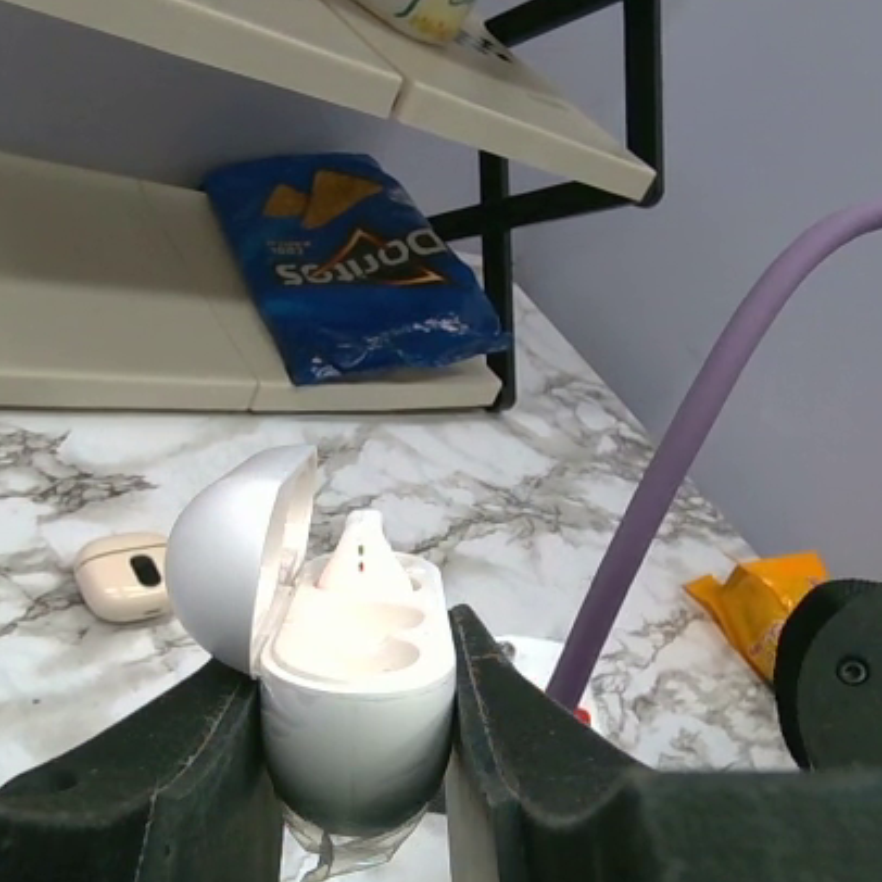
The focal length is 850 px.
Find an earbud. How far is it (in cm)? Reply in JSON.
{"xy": [363, 570], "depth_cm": 12.5}
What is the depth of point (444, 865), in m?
0.405
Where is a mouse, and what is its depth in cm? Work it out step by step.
Position in the image: (118, 570)
Opposite edges: (119, 536), (123, 622)
Size in the image = √((123 − 119)² + (622 − 536)²) = 86 px
Real size ≈ 4.3 cm
Distance from the camera = focal length × real size ÷ size in the image = 850 × 4.3 ÷ 86 = 42.5 cm
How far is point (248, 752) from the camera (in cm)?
9.8
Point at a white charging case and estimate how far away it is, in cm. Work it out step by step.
Position in the image: (353, 670)
Opposite edges: (237, 468), (425, 801)
Size in the image = √((425 − 237)² + (801 − 468)²) = 382 px
Real size ≈ 4.8 cm
Distance from the camera = focal length × real size ÷ size in the image = 850 × 4.8 ÷ 382 = 10.7 cm
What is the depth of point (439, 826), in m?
0.419
